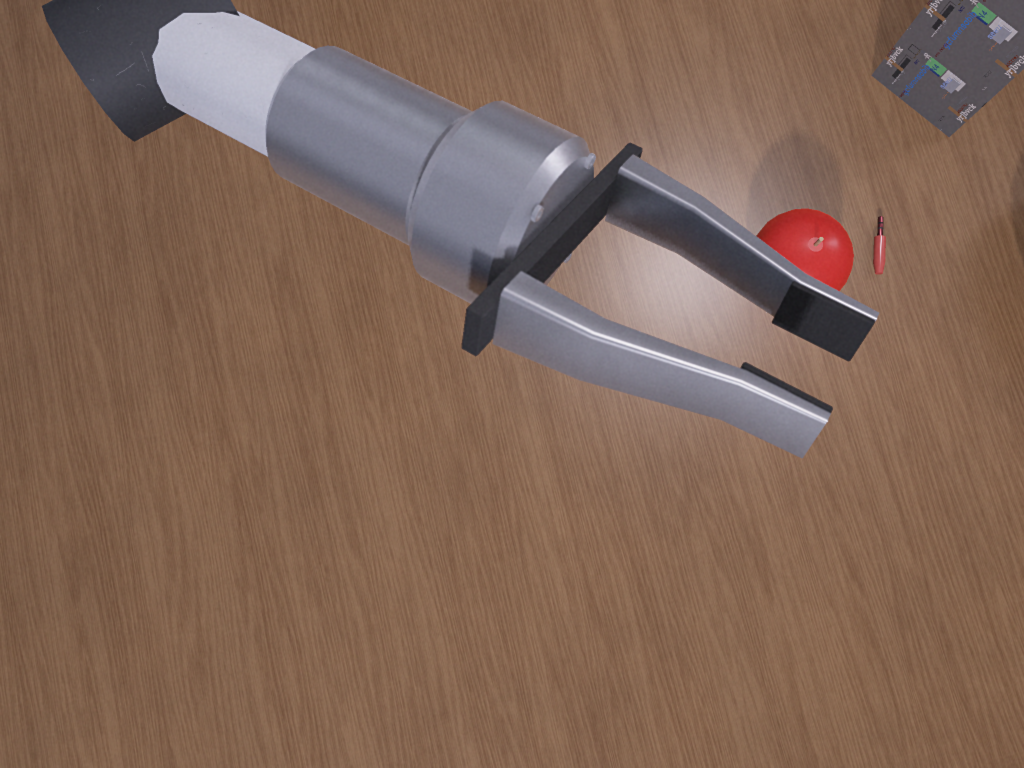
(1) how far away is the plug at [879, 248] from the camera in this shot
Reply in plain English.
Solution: The plug at [879, 248] has a depth from the camera of 570 mm.
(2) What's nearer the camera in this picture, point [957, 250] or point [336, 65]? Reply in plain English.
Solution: Weighing point [957, 250] against point [336, 65] for camera distance, the nearer is point [336, 65].
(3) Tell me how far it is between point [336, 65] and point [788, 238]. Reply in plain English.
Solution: As the crow flies, point [336, 65] to point [788, 238] is 320 mm.
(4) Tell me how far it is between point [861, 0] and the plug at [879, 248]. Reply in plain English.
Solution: Measured in 3D, the distance from point [861, 0] to the plug at [879, 248] is 178 mm.
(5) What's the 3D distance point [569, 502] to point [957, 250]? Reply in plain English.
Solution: Point [957, 250] lies at a distance from point [569, 502] of about 301 mm.
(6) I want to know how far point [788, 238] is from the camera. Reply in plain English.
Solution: The range from the camera to point [788, 238] is 524 mm.
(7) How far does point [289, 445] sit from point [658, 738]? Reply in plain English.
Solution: The vector from point [658, 738] to point [289, 445] has a length of 288 mm.
